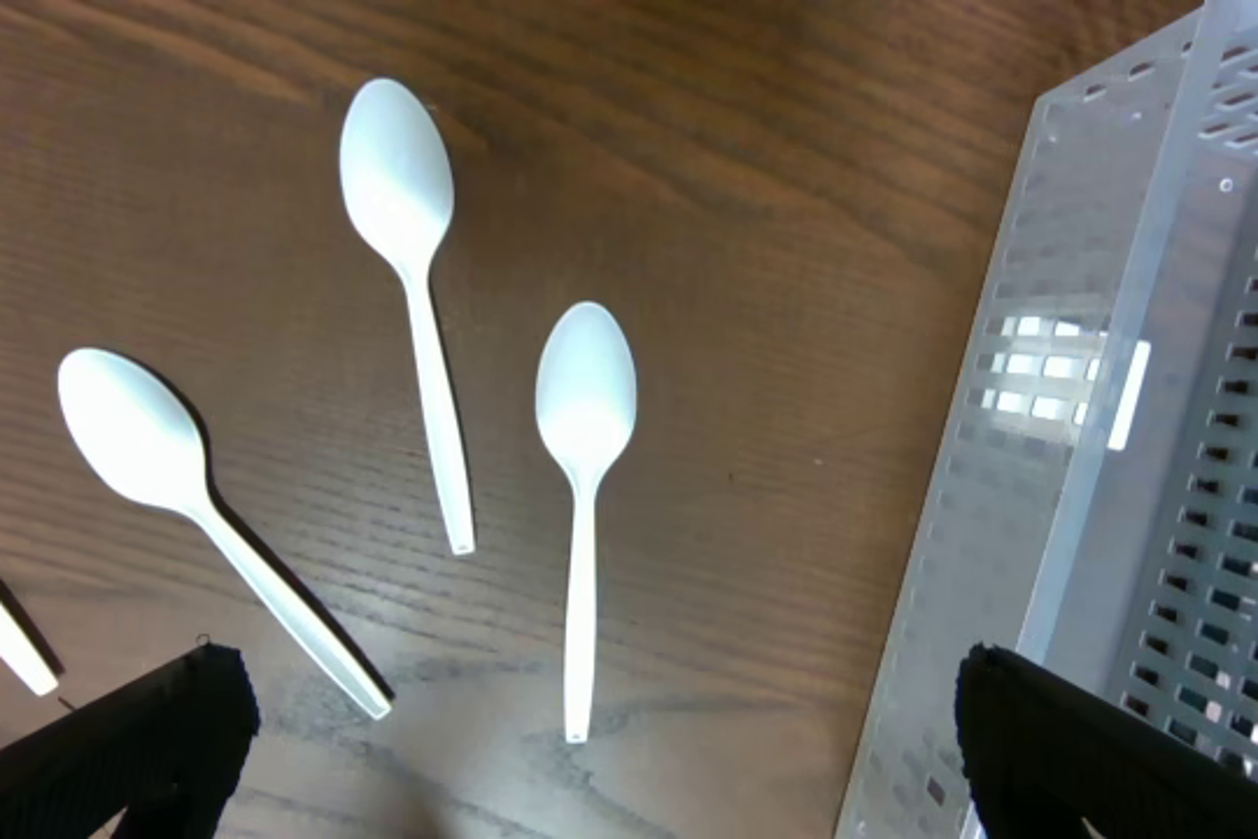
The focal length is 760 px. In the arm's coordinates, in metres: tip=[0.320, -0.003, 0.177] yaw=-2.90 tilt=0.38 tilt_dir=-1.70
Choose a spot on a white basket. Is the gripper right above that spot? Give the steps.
White basket: at (1131, 560)
Going straight down, the gripper lands at: (518, 458)
Error right in the image ≈ 0.257 m
Error up in the image ≈ -0.046 m
Image right, in the arm's axes = (cos(yaw), sin(yaw)) = (cos(-2.90), sin(-2.90)) = (-0.971, -0.239)
Image up, in the arm's axes = (-sin(yaw), cos(yaw)) = (0.239, -0.971)
Move = error right × image right + error up × image up = 0.257 × (-0.971, -0.239) + (-0.046) × (0.239, -0.971) = (-0.261, -0.017) m
Goal = tip + move = (0.320, -0.003) + (-0.261, -0.017) = (0.059, -0.020) m
Distance to move = √((-0.261)² + (-0.017)²) = 0.262 m
Lined up (within 0.02 m)? 0.262 ≥ 0.02, so no
